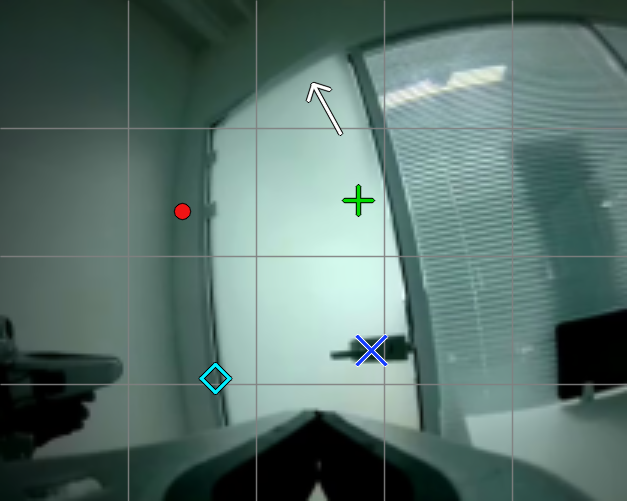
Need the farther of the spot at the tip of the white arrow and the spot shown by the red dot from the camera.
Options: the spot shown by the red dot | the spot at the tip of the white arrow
the spot shown by the red dot
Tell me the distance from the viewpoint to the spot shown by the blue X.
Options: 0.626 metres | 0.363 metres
0.626 metres
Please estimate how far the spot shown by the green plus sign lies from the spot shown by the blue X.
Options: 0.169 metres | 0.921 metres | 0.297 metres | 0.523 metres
0.523 metres
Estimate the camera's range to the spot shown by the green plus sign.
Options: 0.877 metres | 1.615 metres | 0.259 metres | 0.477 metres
0.877 metres
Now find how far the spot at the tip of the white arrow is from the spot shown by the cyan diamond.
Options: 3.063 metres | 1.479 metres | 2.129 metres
1.479 metres
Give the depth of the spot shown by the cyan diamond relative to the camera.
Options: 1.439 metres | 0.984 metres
0.984 metres
